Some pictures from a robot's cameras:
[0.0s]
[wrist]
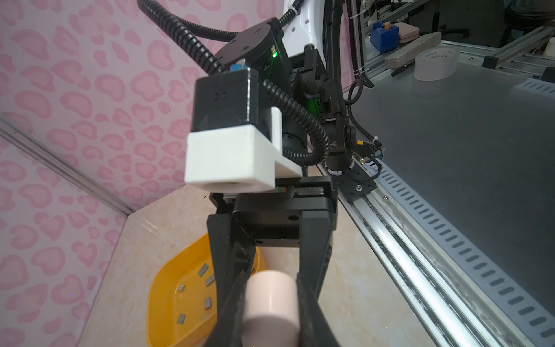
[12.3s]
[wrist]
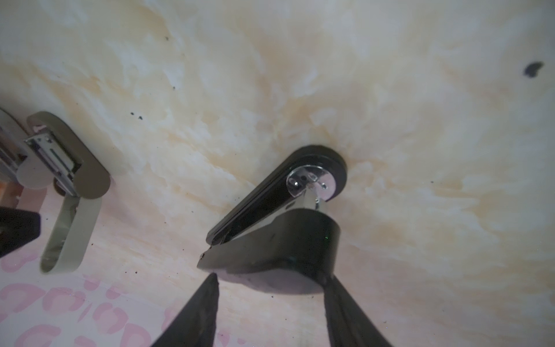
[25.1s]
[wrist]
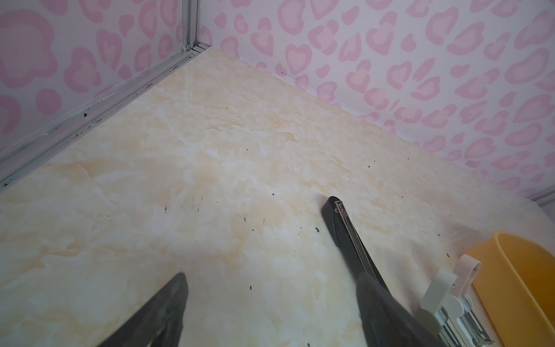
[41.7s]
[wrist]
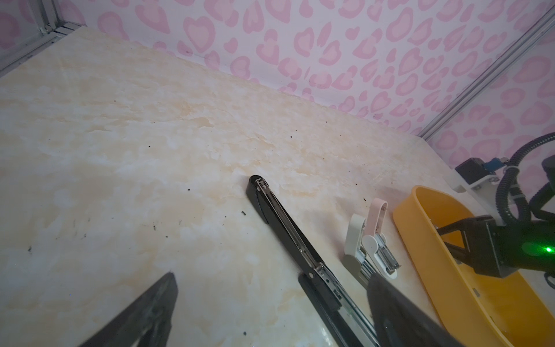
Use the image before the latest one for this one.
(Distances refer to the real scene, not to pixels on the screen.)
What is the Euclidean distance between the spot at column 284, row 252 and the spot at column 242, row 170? 5.1 in
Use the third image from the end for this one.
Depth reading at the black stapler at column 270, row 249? 3.2 in
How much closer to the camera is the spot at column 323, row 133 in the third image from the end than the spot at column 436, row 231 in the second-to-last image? 10.7 in
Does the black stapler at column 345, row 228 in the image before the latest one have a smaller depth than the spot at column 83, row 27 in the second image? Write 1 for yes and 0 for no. 0
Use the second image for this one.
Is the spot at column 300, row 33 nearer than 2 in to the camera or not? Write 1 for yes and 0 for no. 0
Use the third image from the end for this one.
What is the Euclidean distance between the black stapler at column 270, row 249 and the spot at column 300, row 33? 3.3 in
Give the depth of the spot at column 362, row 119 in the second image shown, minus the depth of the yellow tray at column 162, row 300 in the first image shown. -12.8 in
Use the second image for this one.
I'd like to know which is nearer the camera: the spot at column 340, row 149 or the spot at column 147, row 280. the spot at column 340, row 149
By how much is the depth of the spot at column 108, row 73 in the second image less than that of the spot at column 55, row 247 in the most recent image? 2.7 in
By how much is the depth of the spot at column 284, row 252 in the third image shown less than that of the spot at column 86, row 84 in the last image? 2.7 in
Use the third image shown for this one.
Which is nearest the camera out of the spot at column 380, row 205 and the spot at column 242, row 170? the spot at column 242, row 170
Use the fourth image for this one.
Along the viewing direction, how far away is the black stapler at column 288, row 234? 9.8 in
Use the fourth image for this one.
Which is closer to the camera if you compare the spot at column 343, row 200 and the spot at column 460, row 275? the spot at column 460, row 275
